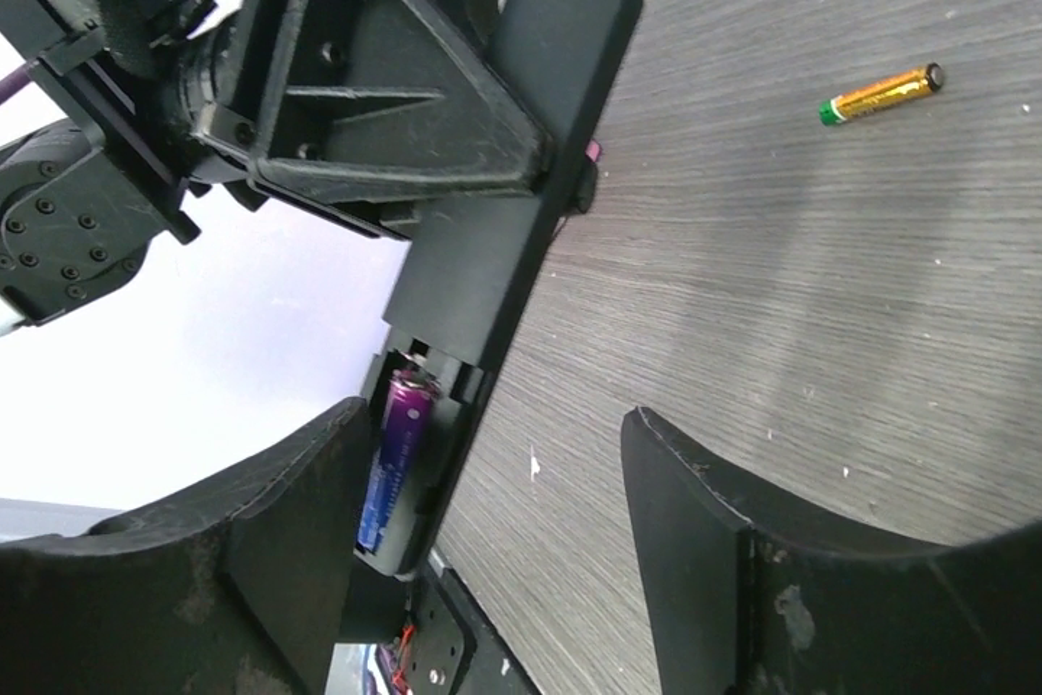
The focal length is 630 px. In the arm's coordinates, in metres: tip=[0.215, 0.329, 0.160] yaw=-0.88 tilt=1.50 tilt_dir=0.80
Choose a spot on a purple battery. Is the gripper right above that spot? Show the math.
Purple battery: pixel (411, 384)
Spot straight below the gripper: (494, 420)
Gap right in the picture ≈ -0.003 m
Gap up in the picture ≈ 0.005 m
Picture right, in the arm's axes = (cos(yaw), sin(yaw)) = (cos(-0.88), sin(-0.88)) = (0.637, -0.771)
Picture up, in the arm's axes = (-sin(yaw), cos(yaw)) = (0.771, 0.637)
Move = gap right × picture right + gap up × picture up = -0.003 × (0.637, -0.771) + 0.005 × (0.771, 0.637) = (0.002, 0.005) m
Goal = tip + move = (0.215, 0.329) + (0.002, 0.005) = (0.217, 0.334) m
Distance to move = √(0.002² + 0.005²) = 0.005 m
Lined up (within 0.02 m)? 0.005 < 0.02, so yes
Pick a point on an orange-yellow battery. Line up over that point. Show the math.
Orange-yellow battery: pixel (919, 83)
Spot straight below the gripper: (494, 420)
Gap right in the picture ≈ 0.078 m
Gap up in the picture ≈ 0.135 m
Picture right, in the arm's axes = (cos(yaw), sin(yaw)) = (cos(-0.88), sin(-0.88)) = (0.637, -0.771)
Picture up, in the arm's axes = (-sin(yaw), cos(yaw)) = (0.771, 0.637)
Move = gap right × picture right + gap up × picture up = 0.078 × (0.637, -0.771) + 0.135 × (0.771, 0.637) = (0.154, 0.026) m
Goal = tip + move = (0.215, 0.329) + (0.154, 0.026) = (0.369, 0.355) m
Distance to move = √(0.154² + 0.026²) = 0.156 m
Lined up before moving (within 0.02 m)? 0.156 ≥ 0.02, so no
